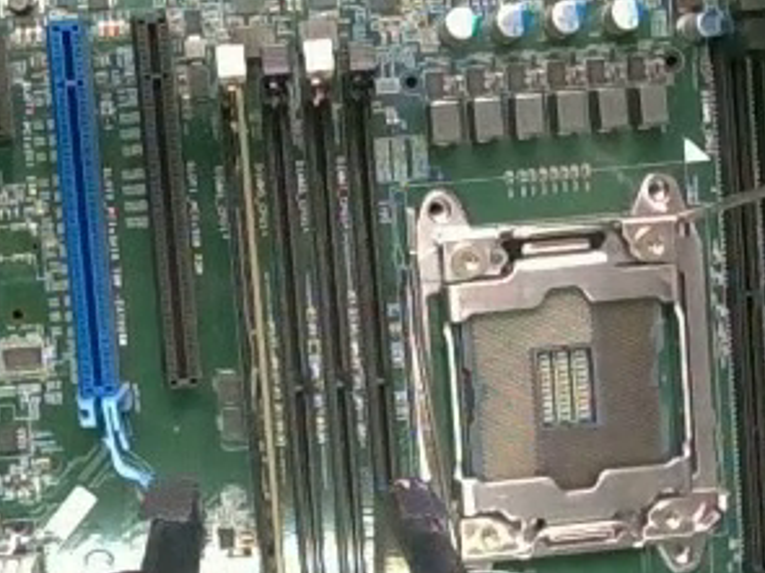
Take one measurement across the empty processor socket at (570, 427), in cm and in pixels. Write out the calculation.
Physical span ~ 8.2 cm
Edges: (552, 224), (581, 549)
Span in the image = sqrt((581 - 552)**2 + (549 - 224)**2) = 326 px
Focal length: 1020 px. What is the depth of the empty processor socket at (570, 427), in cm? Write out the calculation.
Distance from the camera = focal length * physical span / span in the image = 1020 * 8.2 / 326 = 25.7 cm
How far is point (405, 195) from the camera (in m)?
0.256
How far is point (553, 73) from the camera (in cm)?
25.5
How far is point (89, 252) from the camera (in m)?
0.248
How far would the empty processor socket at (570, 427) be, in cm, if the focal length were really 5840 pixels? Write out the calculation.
Distance from the camera = focal length * physical span / span in the image = 5840 * 8.2 / 326 = 146.9 cm
